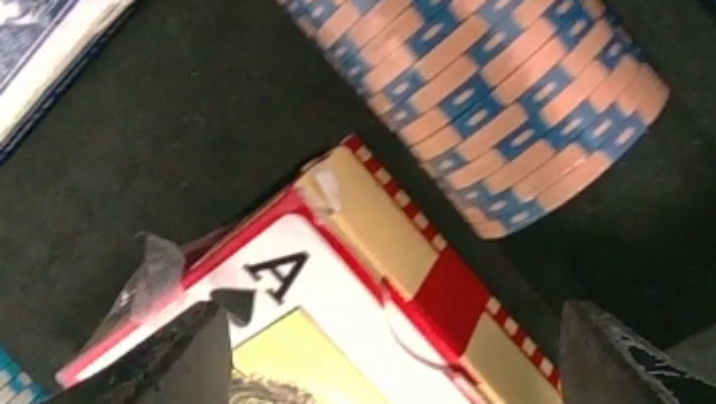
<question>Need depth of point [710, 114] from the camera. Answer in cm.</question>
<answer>13.4 cm.</answer>
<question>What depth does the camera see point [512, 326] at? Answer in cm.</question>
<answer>15.9 cm.</answer>
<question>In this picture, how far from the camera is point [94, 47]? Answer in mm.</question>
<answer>163 mm.</answer>
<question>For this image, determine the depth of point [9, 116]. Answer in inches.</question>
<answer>6.7 in.</answer>
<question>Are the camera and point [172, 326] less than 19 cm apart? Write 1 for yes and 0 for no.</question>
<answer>1</answer>
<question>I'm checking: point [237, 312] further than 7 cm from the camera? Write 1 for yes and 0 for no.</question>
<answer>1</answer>
